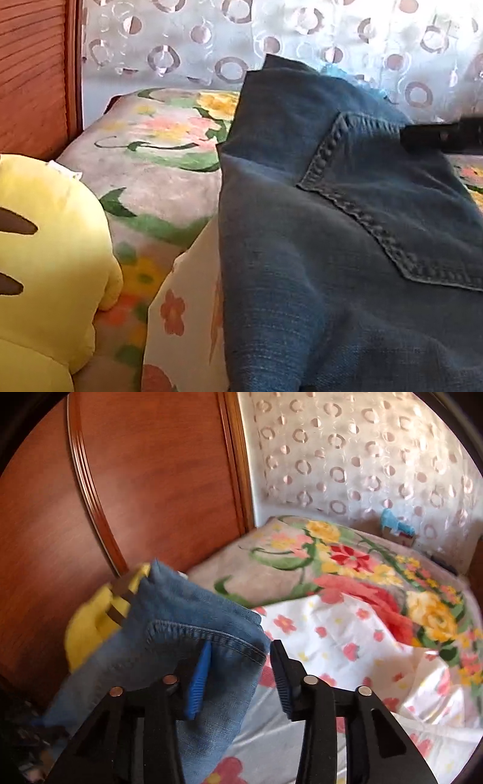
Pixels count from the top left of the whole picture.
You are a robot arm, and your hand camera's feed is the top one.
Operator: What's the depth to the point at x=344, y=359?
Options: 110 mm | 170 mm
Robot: 110 mm
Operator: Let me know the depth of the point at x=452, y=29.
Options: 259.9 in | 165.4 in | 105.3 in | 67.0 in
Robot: 67.0 in
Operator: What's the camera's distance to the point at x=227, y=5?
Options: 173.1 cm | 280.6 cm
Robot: 173.1 cm
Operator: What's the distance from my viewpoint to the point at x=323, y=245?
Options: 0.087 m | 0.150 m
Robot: 0.150 m
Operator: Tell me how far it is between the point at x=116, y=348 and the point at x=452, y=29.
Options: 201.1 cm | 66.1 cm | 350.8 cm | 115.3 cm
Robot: 201.1 cm
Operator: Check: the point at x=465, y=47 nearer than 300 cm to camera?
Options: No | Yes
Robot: Yes
